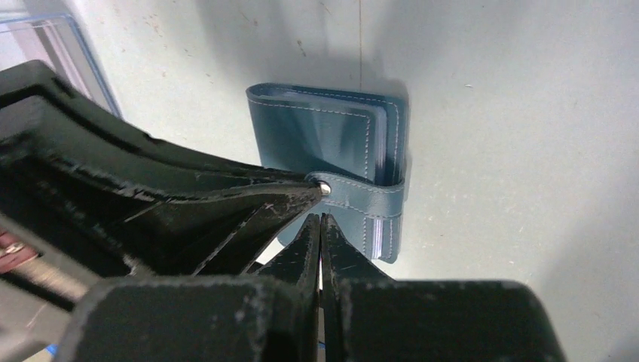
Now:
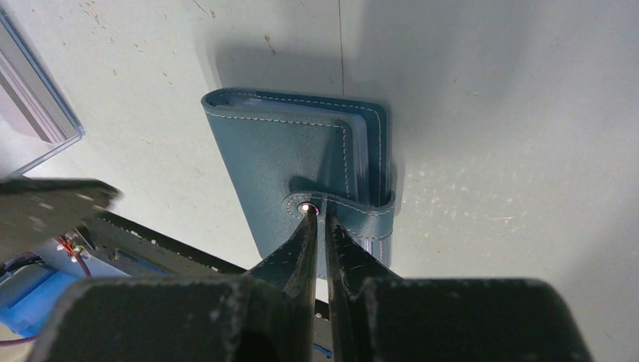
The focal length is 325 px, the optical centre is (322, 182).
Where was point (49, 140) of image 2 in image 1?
hidden
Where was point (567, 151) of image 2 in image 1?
[547, 134]
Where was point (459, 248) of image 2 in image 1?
[459, 230]
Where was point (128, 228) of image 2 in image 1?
hidden
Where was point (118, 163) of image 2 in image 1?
hidden
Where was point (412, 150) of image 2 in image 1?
[418, 137]
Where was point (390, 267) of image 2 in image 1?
[398, 253]
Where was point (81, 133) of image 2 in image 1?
hidden
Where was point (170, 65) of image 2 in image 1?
[214, 67]
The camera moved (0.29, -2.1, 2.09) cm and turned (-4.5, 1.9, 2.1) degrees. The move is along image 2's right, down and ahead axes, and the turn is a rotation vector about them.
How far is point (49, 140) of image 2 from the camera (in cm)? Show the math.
In image 1: hidden, so can't triangulate
Depth by eye: about 23.2 cm
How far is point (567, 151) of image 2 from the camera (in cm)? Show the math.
In image 1: (547, 134)
Lens distortion: small
Without the rotation = (547, 134) rotated by (4.5, -1.9, -2.1) degrees = (532, 101)
Parallax in y = 101 - 151 = -50 px
Pixels from centre = 101 - 182 = -81 px
Depth = (focal length * move down - pixels from centre * move ahead) / parallax = (325 * (-2.1) - (-81) * 2.09) / (-50) = (-682.5 - (-169.29)) / (-50) = -513.21 / (-50) = 10.3 cm
